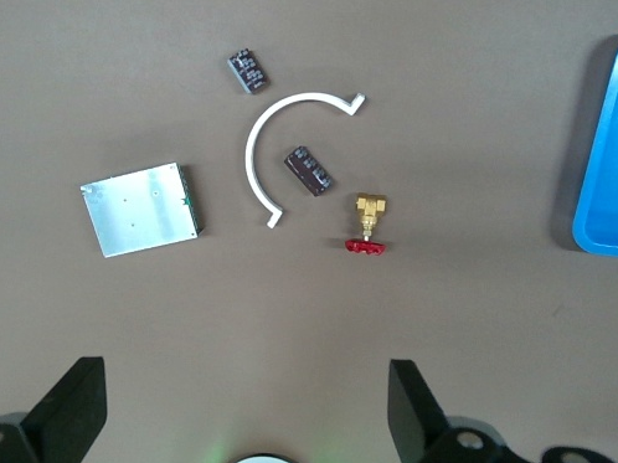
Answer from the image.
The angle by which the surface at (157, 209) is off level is 1°.
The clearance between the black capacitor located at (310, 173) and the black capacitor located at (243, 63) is 8.3 cm.
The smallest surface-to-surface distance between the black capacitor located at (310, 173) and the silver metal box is 12.7 cm.
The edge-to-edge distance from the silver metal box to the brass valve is 19.8 cm.
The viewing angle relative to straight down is 16°.
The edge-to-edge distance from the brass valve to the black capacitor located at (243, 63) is 17.8 cm.
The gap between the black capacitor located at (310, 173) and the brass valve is 3.8 cm.
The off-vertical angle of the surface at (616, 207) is 89°.
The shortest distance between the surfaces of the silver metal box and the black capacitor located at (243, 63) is 12.5 cm.
